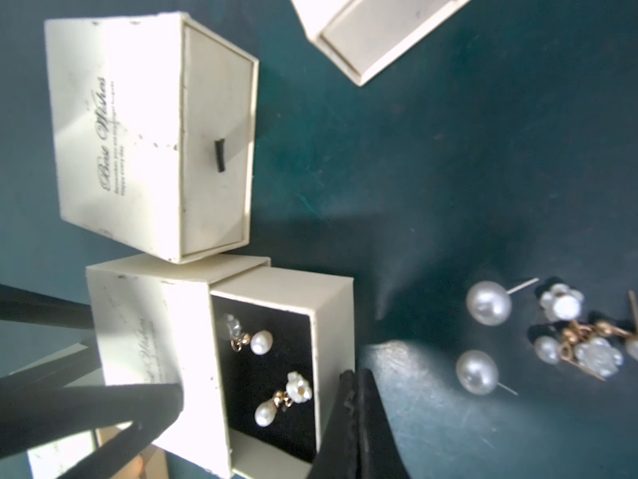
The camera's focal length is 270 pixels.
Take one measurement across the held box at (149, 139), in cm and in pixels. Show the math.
Real span: about 9.0 cm
Opposite edges: (54, 145), (255, 133)
Span in the image = sqrt((255 - 54)^2 + (145 - 133)^2) = 201 px
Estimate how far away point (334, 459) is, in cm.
6.3
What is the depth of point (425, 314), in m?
0.107
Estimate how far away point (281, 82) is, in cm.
11.7
